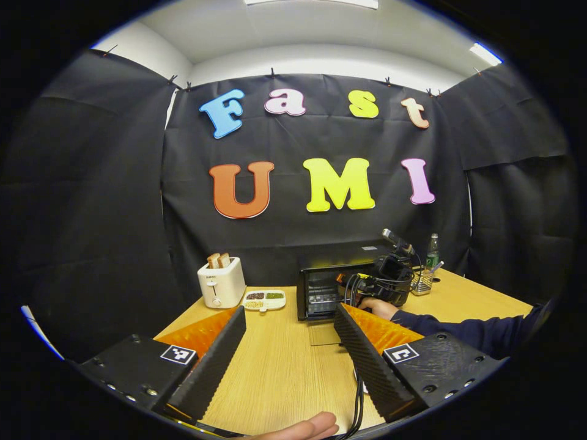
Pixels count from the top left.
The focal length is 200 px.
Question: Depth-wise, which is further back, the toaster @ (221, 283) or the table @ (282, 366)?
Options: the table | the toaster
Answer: the toaster

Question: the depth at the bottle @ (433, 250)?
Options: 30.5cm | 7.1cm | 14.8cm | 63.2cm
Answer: 63.2cm

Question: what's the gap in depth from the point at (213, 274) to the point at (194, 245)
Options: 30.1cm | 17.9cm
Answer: 30.1cm

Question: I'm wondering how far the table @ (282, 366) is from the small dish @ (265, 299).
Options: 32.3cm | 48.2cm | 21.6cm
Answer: 32.3cm

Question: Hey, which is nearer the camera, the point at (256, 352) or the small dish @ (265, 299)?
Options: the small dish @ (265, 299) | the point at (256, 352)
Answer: the point at (256, 352)

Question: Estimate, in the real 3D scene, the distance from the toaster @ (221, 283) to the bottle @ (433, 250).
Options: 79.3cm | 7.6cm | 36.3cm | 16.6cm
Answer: 79.3cm

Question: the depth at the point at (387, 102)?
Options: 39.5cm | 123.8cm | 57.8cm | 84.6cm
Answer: 84.6cm

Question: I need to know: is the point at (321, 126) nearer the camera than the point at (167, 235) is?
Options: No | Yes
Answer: No

